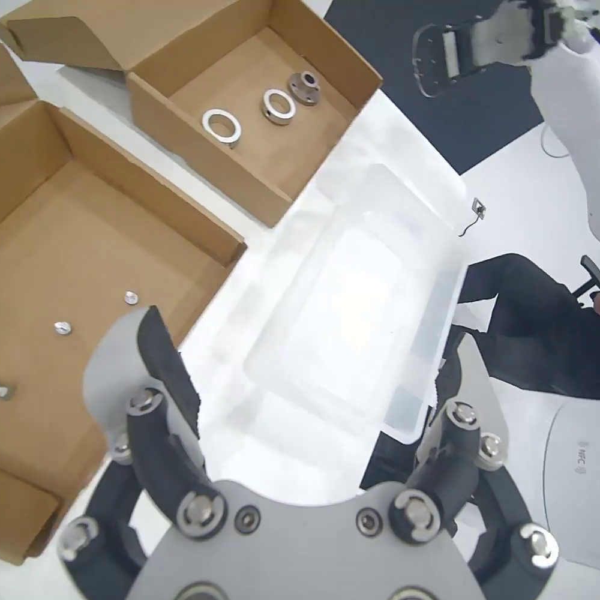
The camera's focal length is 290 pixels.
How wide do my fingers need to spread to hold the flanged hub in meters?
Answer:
My estimate is 0.05 m.
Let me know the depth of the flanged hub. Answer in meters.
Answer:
Somewhere near 0.43 m.
